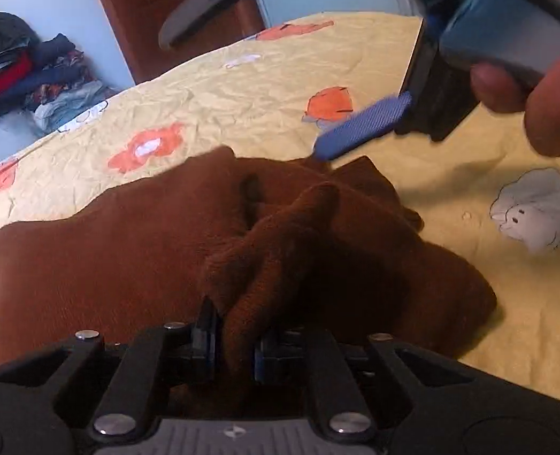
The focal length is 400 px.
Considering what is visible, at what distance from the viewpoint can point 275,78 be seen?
482mm

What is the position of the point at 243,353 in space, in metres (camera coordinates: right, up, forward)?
(-0.010, -0.036, 0.109)

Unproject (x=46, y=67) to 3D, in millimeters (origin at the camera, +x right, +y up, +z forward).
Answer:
(-1207, 843, 1718)

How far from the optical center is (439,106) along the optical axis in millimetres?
169

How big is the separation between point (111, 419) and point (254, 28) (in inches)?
65.88

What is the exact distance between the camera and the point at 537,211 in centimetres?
19.3

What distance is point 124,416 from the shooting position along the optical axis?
0.060 meters

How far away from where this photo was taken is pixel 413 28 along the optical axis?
1.693 feet

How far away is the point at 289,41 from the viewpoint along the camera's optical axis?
0.622 m

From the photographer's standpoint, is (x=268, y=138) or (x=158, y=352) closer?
(x=158, y=352)

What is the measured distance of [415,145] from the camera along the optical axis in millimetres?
278

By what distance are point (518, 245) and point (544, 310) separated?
43 mm

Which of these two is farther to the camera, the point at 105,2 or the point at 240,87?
the point at 105,2

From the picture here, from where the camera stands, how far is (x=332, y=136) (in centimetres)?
20.6

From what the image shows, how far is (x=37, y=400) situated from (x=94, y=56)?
2565 millimetres

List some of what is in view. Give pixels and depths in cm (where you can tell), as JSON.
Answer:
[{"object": "yellow flowered bedspread", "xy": [239, 96], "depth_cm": 46.2}, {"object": "small brown garment", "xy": [132, 249]}]

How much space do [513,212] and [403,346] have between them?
0.151 m

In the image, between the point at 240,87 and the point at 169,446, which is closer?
the point at 169,446
